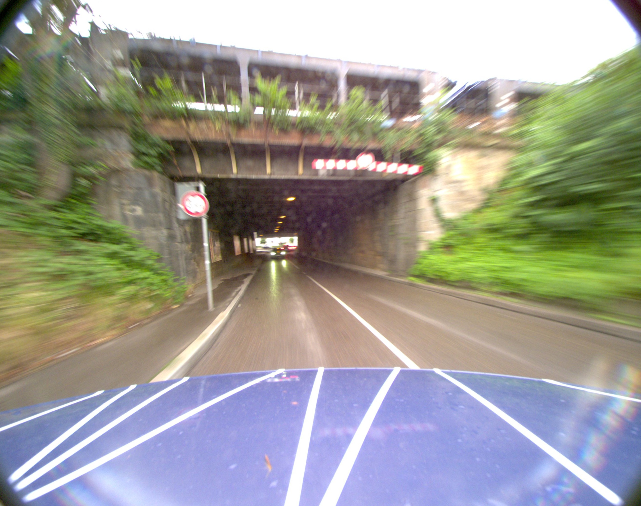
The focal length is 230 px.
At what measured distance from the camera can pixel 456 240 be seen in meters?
7.97

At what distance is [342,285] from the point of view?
9.67 m

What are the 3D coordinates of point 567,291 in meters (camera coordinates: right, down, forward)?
(4.75, 0.69, 4.35)

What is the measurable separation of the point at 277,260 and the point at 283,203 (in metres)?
13.4

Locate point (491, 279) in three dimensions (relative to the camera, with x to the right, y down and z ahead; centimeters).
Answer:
(442, 63, 588)

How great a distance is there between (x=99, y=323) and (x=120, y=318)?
913 mm

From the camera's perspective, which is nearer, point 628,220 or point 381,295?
point 628,220

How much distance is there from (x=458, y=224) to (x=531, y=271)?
404cm

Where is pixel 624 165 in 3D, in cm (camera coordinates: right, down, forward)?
(596, -177, 443)

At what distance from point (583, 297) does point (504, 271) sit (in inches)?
74.2

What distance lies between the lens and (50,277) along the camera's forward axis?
12.4ft

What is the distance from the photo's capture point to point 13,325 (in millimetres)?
2991

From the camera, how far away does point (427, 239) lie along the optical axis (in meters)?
8.74

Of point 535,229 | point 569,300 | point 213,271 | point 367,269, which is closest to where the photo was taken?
point 569,300

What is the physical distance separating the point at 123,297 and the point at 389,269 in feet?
32.0

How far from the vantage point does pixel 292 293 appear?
8.64 m

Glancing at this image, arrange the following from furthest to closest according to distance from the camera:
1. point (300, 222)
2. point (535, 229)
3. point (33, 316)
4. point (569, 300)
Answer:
point (300, 222) > point (535, 229) > point (569, 300) > point (33, 316)

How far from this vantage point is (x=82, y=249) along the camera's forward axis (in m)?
5.53

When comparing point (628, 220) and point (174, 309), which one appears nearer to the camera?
point (628, 220)

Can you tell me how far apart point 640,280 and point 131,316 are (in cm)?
931

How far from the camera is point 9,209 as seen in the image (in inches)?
192

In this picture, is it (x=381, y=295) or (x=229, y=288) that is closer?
(x=381, y=295)

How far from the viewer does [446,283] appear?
722cm
